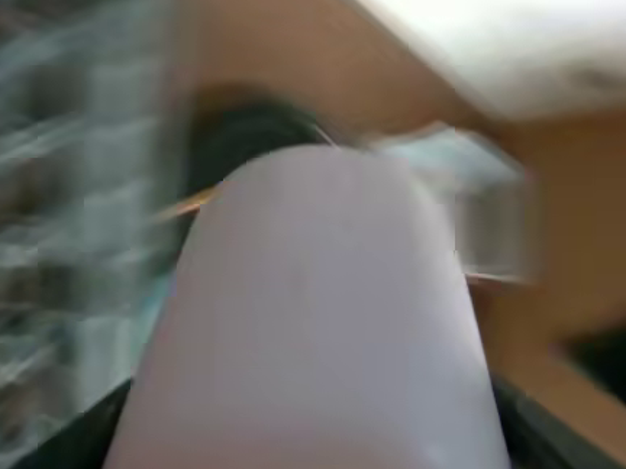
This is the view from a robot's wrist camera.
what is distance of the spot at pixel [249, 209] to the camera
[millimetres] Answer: It's about 95 mm away.
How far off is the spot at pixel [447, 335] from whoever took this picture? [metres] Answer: About 0.079 m from the camera.
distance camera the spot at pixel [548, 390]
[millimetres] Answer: 923 mm.
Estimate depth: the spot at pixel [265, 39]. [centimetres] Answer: Its depth is about 45.8 cm.
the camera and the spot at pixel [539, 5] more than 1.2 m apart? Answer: No
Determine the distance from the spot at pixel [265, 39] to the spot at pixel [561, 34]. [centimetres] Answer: It comes to 48.0 cm.
